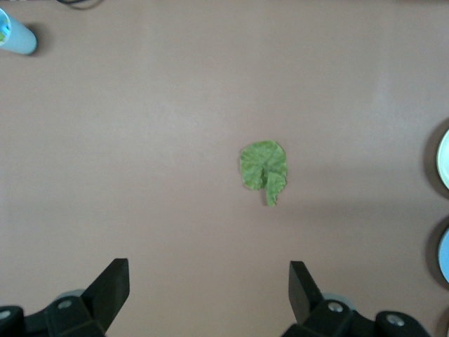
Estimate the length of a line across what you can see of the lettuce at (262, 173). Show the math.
True span ≈ 10.3 cm
Edge pixels: (240, 173), (286, 173)
Span in the image = 286 - 240 = 46 px
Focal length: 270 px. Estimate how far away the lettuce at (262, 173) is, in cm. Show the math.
Distance from the camera = focal length · true span / span in the image = 270 · 10.3 / 46 = 60.5 cm
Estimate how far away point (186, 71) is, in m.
0.610
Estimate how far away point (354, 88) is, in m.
0.589
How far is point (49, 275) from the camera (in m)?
0.686
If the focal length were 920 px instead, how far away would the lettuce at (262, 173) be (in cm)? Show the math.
Distance from the camera = focal length · true span / span in the image = 920 · 10.3 / 46 = 206.0 cm
